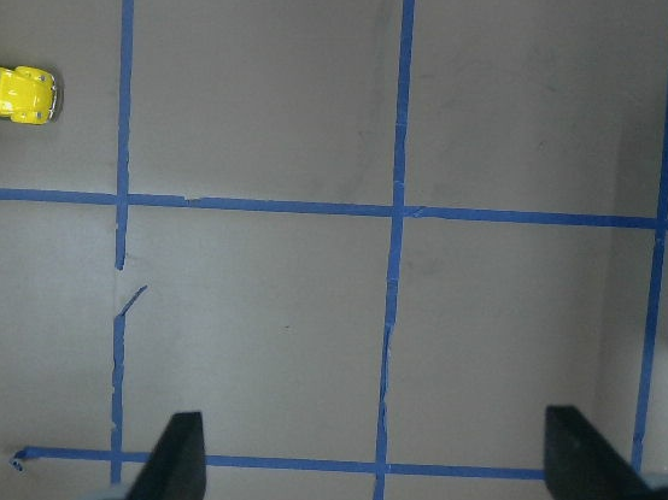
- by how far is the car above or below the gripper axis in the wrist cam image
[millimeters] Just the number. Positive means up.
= 135
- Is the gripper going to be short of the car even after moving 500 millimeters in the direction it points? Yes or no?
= no
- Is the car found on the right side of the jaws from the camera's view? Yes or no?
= no
